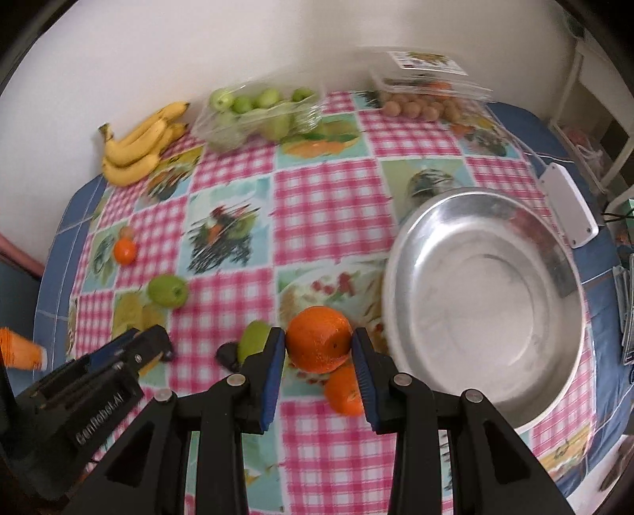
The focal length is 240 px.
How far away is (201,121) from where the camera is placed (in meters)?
0.28

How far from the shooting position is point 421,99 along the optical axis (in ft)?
0.91

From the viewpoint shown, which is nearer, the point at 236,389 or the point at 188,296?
the point at 236,389

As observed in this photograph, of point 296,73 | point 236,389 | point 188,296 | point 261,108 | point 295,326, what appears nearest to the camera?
point 236,389

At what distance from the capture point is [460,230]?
211mm

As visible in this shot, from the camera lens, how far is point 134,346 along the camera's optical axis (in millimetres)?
110

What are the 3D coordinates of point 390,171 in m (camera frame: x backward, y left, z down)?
(-0.251, -0.085, -0.114)

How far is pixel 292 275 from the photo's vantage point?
0.22 m

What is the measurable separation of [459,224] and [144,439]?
0.891 ft

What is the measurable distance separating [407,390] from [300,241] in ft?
0.62

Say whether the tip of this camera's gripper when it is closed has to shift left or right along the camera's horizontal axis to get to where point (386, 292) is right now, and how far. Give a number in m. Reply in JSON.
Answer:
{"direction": "right", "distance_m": 0.051}

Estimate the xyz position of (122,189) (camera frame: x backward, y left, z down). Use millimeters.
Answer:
(-345, 380, -162)

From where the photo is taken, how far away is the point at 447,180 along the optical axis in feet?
0.78

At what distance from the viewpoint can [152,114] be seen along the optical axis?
317 millimetres

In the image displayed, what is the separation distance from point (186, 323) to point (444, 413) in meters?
0.24

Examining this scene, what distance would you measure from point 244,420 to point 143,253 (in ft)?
1.00

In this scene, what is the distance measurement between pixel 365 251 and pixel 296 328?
127 millimetres

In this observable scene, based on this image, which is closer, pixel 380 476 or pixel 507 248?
pixel 380 476

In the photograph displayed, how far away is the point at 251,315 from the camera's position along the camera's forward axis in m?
0.22

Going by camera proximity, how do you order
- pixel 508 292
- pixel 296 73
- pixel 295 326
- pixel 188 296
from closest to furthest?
pixel 295 326, pixel 508 292, pixel 188 296, pixel 296 73

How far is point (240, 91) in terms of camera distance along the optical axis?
293 mm

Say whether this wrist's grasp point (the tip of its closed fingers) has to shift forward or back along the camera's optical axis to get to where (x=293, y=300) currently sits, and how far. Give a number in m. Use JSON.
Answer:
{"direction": "forward", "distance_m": 0.086}

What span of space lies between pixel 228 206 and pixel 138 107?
1.123 ft

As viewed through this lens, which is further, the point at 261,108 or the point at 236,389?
the point at 261,108

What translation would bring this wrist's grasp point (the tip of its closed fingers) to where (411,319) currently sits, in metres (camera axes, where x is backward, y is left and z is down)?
(-0.059, -0.078, 0.003)

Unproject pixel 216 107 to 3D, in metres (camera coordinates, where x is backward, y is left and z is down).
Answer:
(-0.283, 0.150, -0.247)

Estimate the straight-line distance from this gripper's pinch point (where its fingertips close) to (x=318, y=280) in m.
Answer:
0.09
